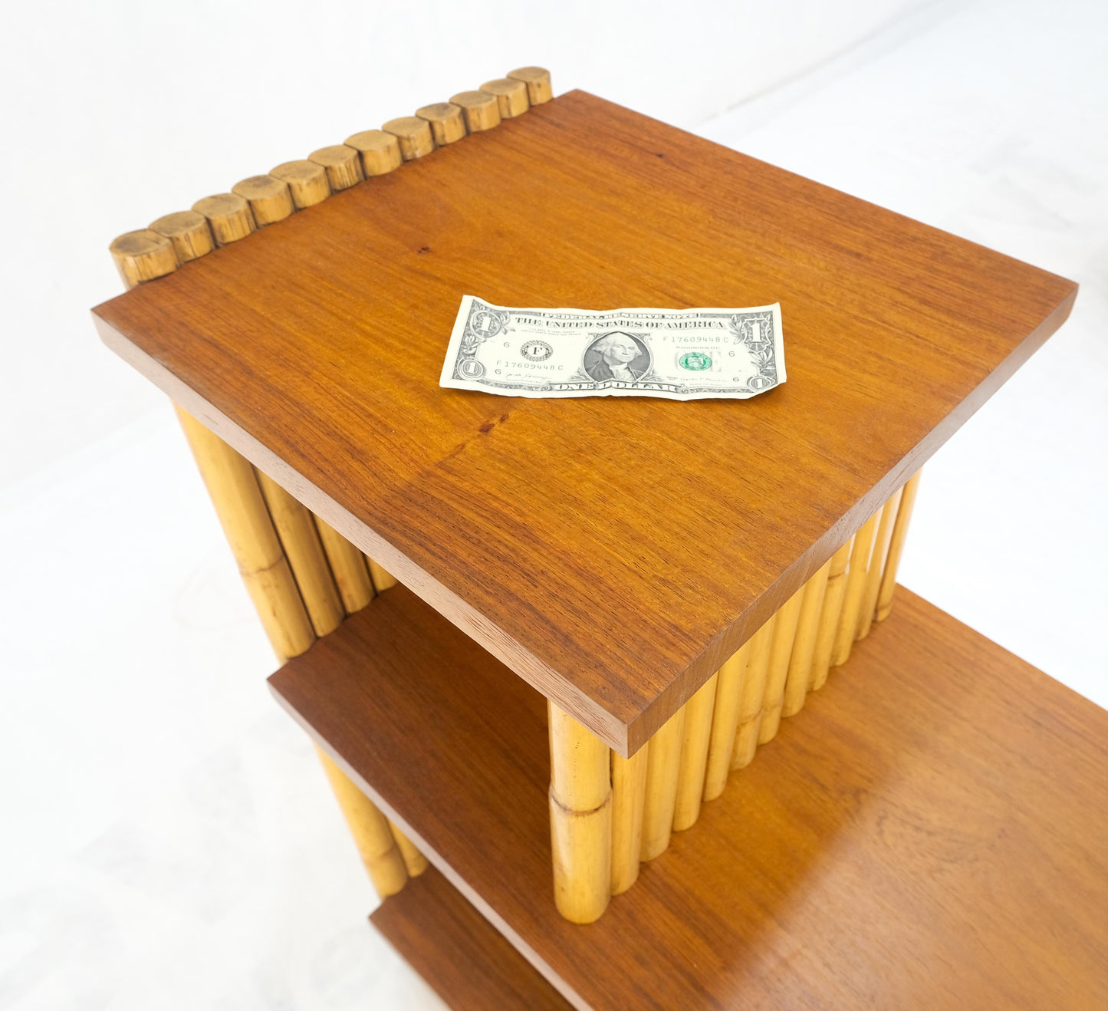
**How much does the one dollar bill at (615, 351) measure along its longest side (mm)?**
~156 millimeters

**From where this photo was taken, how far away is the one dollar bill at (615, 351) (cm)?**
~73.4 centimeters

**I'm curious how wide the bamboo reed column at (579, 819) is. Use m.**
~0.026 meters

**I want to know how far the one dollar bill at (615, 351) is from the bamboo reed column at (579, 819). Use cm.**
~21.6 centimeters

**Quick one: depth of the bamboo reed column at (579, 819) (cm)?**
~69.3 centimeters

